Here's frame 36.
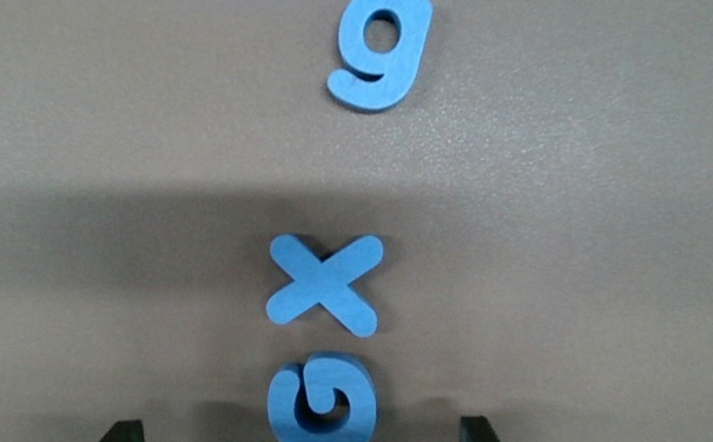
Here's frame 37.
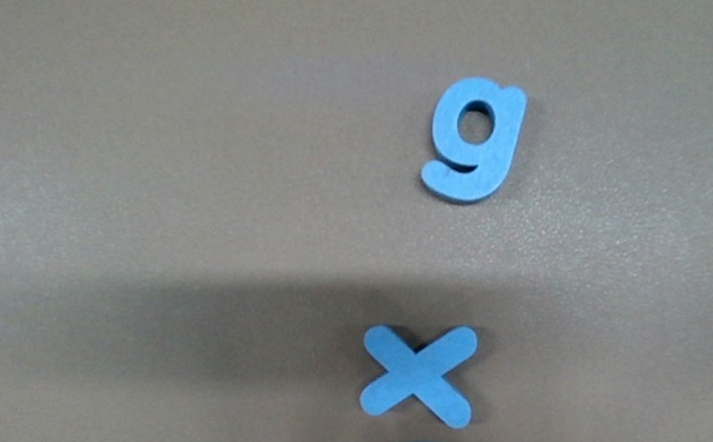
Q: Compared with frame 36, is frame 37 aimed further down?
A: no
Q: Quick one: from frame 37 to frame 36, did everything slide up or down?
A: up
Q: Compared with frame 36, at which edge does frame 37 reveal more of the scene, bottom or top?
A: top
